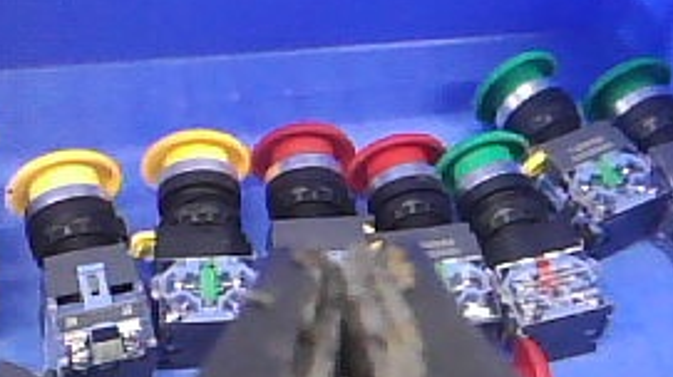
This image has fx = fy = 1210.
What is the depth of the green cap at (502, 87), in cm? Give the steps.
Actual size ≈ 3.5 cm
Endpoints: (475, 110), (546, 52)
Size in the image = √((546 − 475)² + (110 − 52)²) = 92 px
Distance = focal length × actual size / size in the image = 1210 × 3.5 / 92 = 46.0 cm
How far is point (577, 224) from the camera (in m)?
0.433
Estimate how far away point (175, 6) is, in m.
0.480
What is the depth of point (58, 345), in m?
0.364
